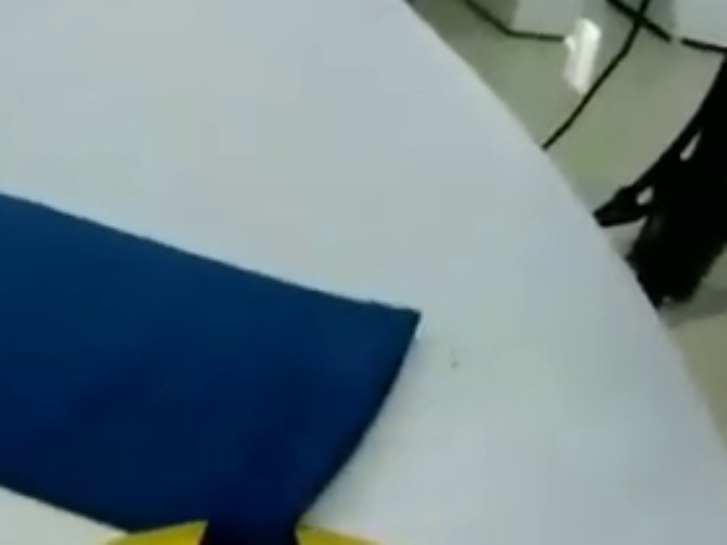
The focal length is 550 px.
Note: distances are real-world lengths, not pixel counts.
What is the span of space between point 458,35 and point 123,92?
2562mm

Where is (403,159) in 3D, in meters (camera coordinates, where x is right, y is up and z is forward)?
(0.018, 0.048, 0.233)

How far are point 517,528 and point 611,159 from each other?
200.7cm

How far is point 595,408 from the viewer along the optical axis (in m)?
0.153

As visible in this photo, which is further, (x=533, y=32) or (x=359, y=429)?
(x=533, y=32)

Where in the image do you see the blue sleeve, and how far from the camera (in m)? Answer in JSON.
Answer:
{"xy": [50, 346], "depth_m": 0.142}

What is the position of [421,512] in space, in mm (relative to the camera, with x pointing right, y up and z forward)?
(17, -58, 127)

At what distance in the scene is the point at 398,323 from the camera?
0.163 m

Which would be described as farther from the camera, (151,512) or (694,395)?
(694,395)

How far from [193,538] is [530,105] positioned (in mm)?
2205

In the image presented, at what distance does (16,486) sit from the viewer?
0.113 m

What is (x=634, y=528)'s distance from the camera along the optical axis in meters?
0.126

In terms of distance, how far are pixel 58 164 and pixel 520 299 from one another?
0.198 meters

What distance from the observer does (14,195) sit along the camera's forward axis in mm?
189

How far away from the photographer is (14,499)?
0.365ft

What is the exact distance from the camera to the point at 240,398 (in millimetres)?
139

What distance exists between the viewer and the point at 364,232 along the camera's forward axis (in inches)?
7.76

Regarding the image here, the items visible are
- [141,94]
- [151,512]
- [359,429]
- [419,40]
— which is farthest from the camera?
[419,40]
